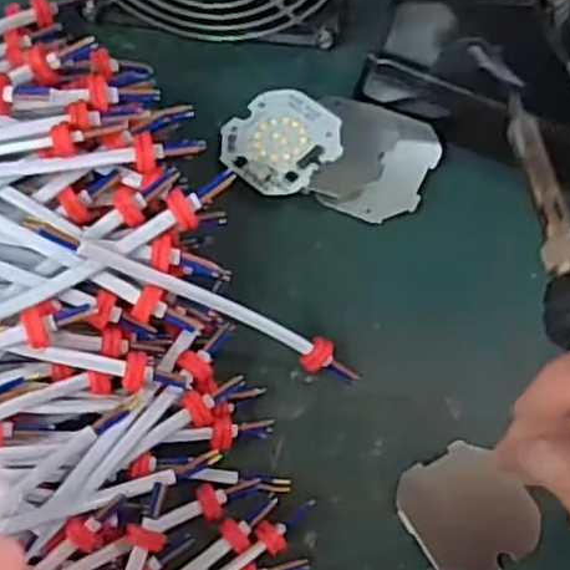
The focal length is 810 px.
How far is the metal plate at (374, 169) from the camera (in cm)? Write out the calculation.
Endpoints: (321, 103), (443, 147)
Actual span ≈ 5.4 cm
Apparent span = √((443 − 321)² + (147 − 103)²) = 130 px
Depth = focal length × actual span / apparent span = 810 × 5.4 / 130 = 33.6 cm
